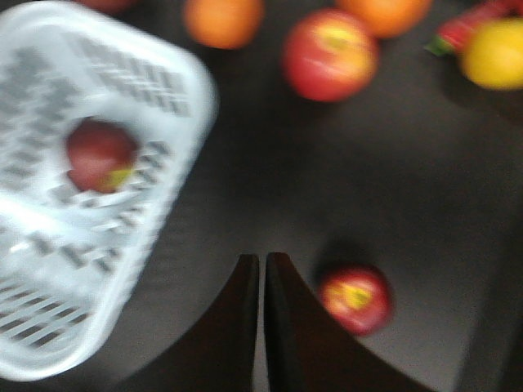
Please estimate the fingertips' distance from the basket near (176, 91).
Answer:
11.0in
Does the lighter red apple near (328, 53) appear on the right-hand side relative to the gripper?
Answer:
yes
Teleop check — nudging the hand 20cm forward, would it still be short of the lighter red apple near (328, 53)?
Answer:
yes
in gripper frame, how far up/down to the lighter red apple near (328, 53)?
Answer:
up 1.9in
